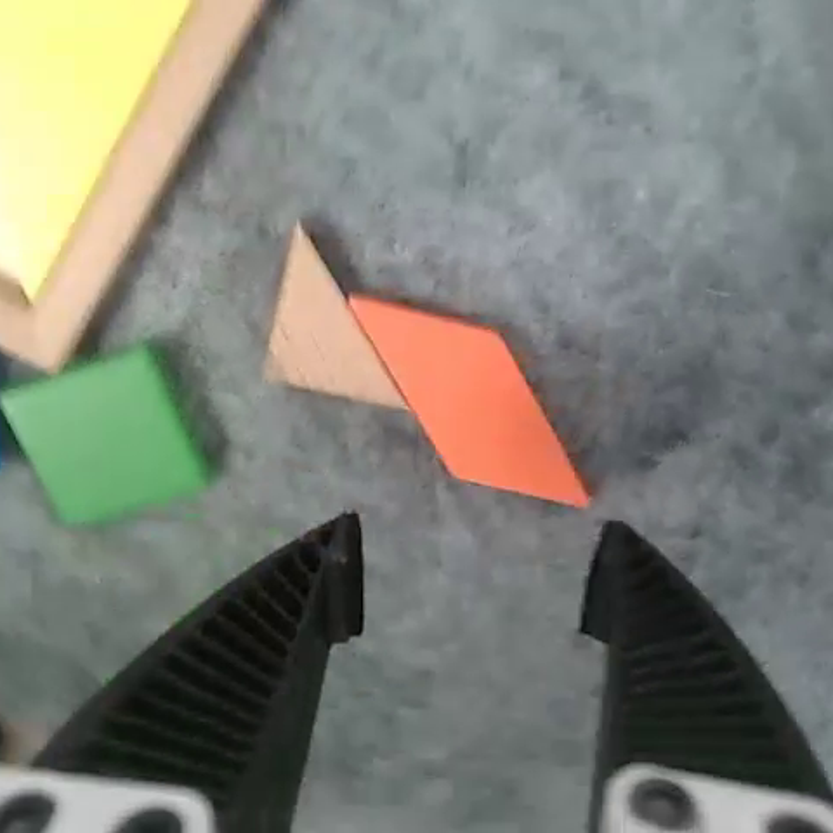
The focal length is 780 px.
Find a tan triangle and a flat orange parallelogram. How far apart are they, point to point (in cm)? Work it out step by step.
Tan triangle: at (318, 332), depth: about 16.7 cm
Flat orange parallelogram: at (469, 400), depth: about 17.5 cm
Difference across the image: about 3.6 cm
Depth difference = 17.5 - 16.7 = 0.8 cm
Distance = sqrt(difference across the image^2 + depth difference^2) = sqrt(3.6^2 + 0.8^2) = 3.7 cm
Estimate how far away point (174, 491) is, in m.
0.175
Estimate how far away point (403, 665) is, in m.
0.206
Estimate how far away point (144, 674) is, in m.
0.089
